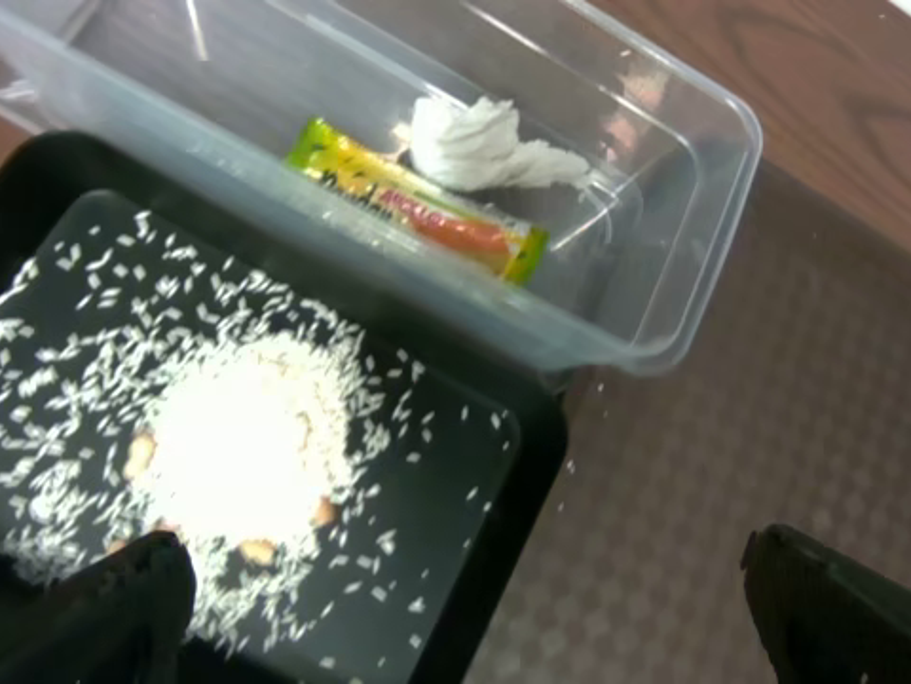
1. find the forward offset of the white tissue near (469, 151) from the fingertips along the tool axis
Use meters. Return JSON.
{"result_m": 0.247}
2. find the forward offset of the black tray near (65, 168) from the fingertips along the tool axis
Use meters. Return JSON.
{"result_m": 0.211}
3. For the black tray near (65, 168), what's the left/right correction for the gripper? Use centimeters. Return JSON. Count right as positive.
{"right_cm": -18.1}
